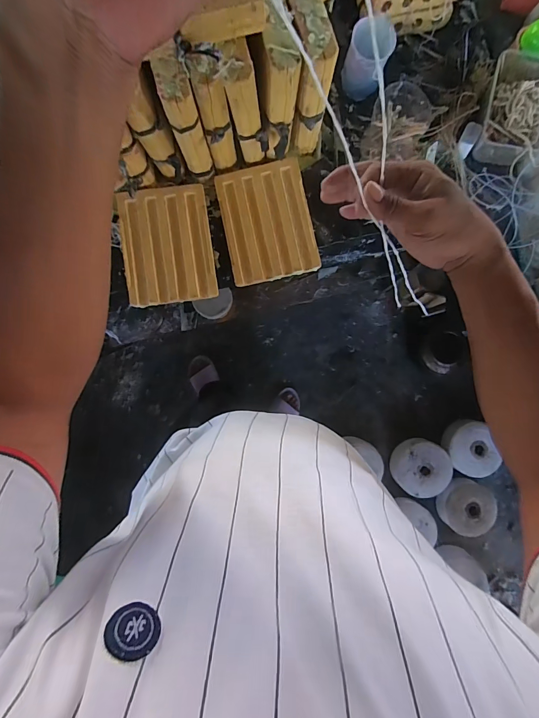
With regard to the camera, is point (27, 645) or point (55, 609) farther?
point (55, 609)

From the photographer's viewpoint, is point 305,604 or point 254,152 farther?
point 254,152

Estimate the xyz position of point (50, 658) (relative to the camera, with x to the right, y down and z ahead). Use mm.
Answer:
(-102, 140, 162)

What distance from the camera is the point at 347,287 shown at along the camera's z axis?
3.901 ft

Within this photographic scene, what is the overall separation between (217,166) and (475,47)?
0.576 metres

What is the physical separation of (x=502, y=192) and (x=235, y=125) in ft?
1.692

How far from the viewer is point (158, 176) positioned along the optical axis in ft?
2.202

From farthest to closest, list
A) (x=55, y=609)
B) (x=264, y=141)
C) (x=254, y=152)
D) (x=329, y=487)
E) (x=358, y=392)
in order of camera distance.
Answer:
(x=358, y=392) > (x=254, y=152) > (x=264, y=141) > (x=329, y=487) > (x=55, y=609)

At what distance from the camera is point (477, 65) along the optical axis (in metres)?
0.685

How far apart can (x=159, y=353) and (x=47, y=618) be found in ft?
4.328

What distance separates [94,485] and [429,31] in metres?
1.708

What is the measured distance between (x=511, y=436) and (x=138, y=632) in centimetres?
34.7

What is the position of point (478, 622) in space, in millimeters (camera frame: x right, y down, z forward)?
(125, 158, 208)

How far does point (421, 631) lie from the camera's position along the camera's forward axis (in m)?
0.186

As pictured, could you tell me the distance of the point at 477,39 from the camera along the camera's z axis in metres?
0.698

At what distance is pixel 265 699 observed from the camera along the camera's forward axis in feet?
0.498

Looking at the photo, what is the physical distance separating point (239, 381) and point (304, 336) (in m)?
0.333

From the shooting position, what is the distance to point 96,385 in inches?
56.24

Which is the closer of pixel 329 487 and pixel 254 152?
pixel 329 487

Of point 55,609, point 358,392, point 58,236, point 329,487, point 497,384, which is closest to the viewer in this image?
point 55,609

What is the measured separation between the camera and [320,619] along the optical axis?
189 mm

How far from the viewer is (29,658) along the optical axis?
16.1cm

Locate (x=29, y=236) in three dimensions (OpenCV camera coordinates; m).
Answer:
(-0.140, -0.072, 0.203)
